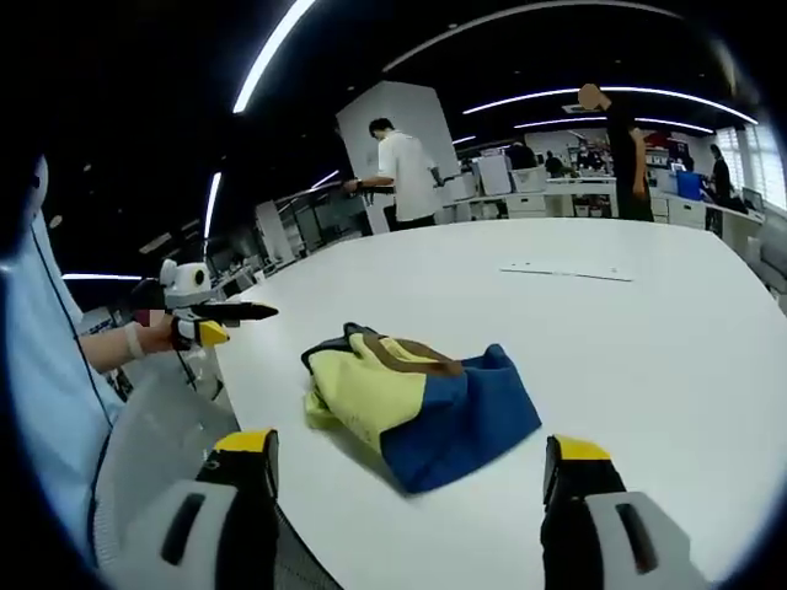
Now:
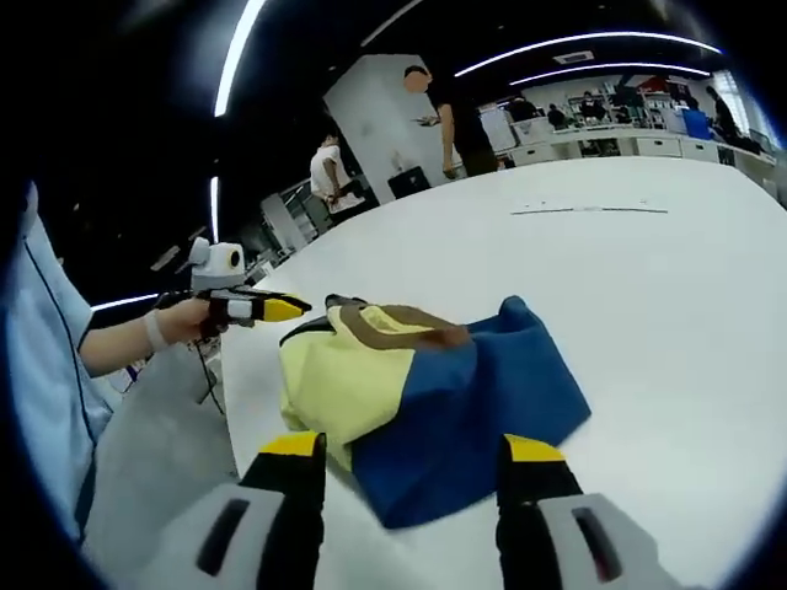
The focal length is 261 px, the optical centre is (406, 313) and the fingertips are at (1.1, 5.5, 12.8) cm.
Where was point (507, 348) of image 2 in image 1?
[488, 379]
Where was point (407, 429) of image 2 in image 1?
[422, 427]
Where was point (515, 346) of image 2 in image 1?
[494, 378]
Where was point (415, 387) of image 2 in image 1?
[428, 400]
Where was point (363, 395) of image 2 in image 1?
[390, 402]
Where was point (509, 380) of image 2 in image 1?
[489, 400]
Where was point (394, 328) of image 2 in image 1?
[408, 358]
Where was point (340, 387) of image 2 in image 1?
[371, 395]
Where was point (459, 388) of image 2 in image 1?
[457, 403]
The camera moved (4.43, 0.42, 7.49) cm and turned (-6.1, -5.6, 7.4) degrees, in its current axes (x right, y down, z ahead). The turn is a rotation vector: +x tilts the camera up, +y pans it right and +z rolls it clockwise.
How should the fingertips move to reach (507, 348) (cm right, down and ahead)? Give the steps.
In image 1: (488, 379)
Lens distortion: too large to triangulate
Depth by eye ≈ 16.1 cm
Right of the camera ≈ 6.6 cm
Down from the camera ≈ 2.3 cm
From the fingertips = (right, down, depth) - fingertips = (6.6, 2.3, 16.1) - (1.1, 5.5, 12.8) = (5.5, -3.2, 3.3) cm
Is that point where the fingertips would close? no
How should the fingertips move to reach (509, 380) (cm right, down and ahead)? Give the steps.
In image 1: (489, 400)
Lens distortion: too large to triangulate
Depth by eye ≈ 14.5 cm
Right of the camera ≈ 6.2 cm
Down from the camera ≈ 4.0 cm
From the fingertips = (right, down, depth) - fingertips = (6.2, 4.0, 14.5) - (1.1, 5.5, 12.8) = (5.1, -1.5, 1.7) cm
Is that point where the fingertips would close? no
